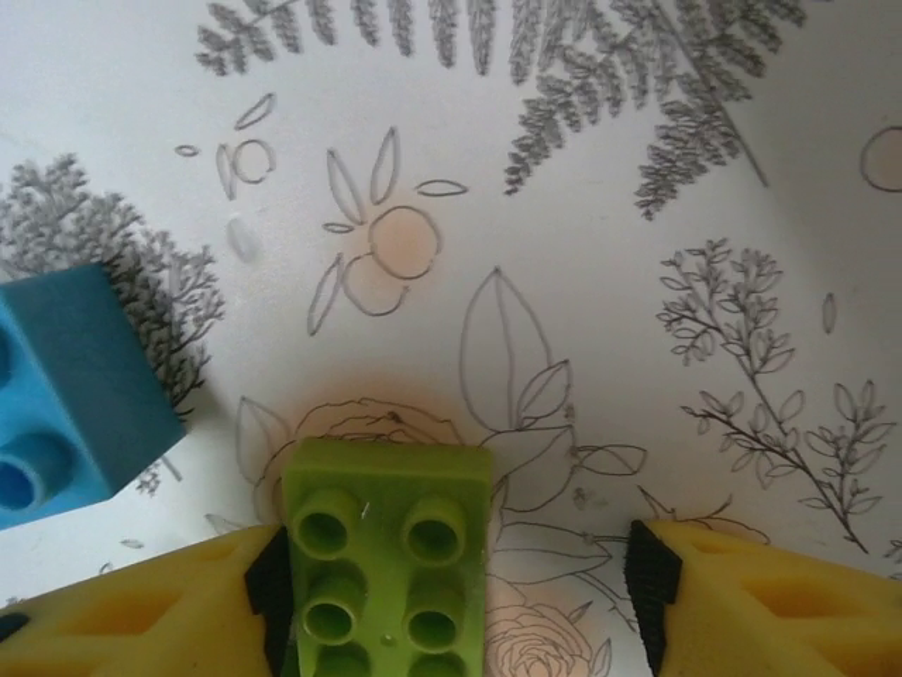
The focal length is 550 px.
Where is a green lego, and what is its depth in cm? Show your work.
Location: (386, 518)
Edges: (291, 557), (485, 557)
Span in pixels = 485 - 291 = 194 px
Actual span: about 3.1 cm
Depth = focal length * actual span / span in pixels = 550 * 3.1 / 194 = 8.8 cm
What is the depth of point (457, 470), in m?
0.082
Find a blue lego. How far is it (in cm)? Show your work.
Location: (89, 419)
Edges: (38, 276), (97, 501)
Span in pixels = sqrt((97 - 38)^2 + (501 - 276)^2) = 233 px
Actual span: about 3.2 cm
Depth = focal length * actual span / span in pixels = 550 * 3.2 / 233 = 7.6 cm
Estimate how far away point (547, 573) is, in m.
0.095
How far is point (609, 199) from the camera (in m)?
0.077
